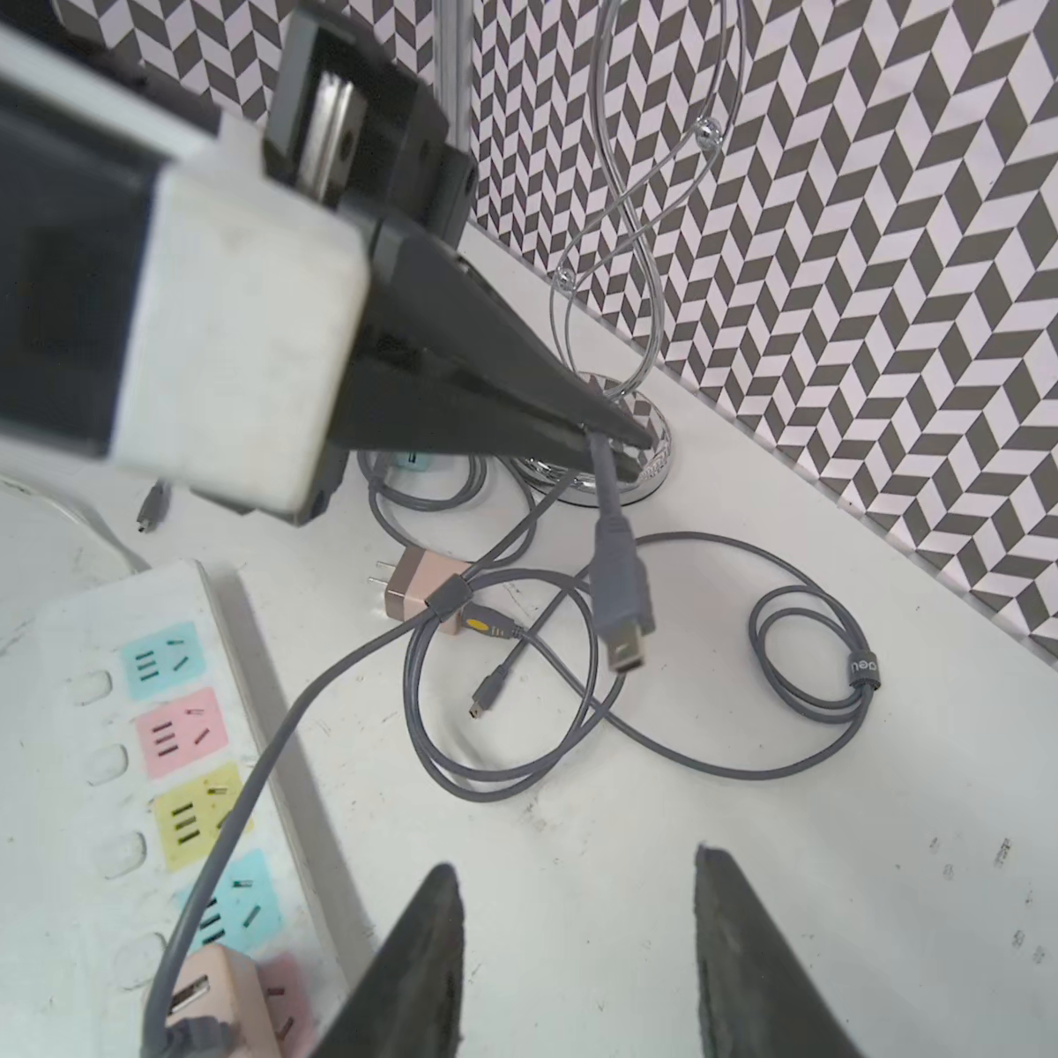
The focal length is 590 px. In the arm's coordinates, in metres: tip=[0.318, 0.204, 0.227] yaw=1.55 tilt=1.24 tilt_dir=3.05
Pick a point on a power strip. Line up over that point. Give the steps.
Power strip: pixel (158, 733)
Going straight down, the gripper lands at: (435, 1054)
Offset right in the image ≈ -0.154 m
Offset up in the image ≈ 0.114 m
Image right, in the arm's axes = (cos(yaw), sin(yaw)) = (cos(1.55), sin(1.55)) = (0.021, 1.000)
Image up, in the arm's axes = (-sin(yaw), cos(yaw)) = (-1.000, 0.021)
Move = offset right × image right + offset up × image up = -0.154 × (0.021, 1.000) + 0.114 × (-1.000, 0.021) = (-0.117, -0.152) m
Goal = tip + move = (0.318, 0.204) + (-0.117, -0.152) = (0.201, 0.052) m
Distance to move = √((-0.117)² + (-0.152)²) = 0.192 m
Lined up before the move (within 0.02 m)? 0.192 ≥ 0.02, so no
